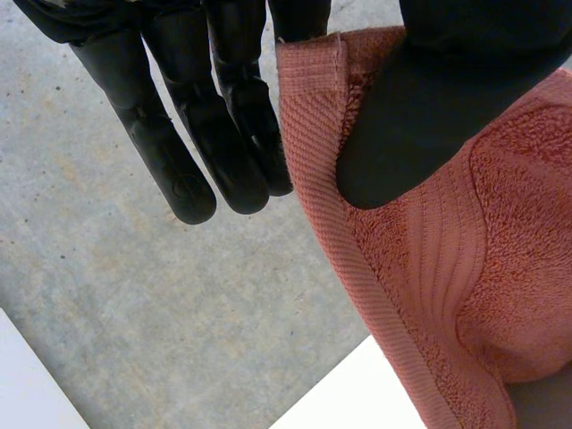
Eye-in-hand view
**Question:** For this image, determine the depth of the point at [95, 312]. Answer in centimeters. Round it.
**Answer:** 62 cm

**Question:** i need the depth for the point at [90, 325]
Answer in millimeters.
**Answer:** 612 mm

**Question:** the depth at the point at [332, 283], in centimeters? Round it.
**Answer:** 68 cm

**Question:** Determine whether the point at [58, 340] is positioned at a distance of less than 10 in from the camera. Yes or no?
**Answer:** no

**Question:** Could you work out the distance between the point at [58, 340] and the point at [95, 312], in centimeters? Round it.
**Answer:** 7 cm

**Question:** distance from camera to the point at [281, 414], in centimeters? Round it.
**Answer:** 63 cm

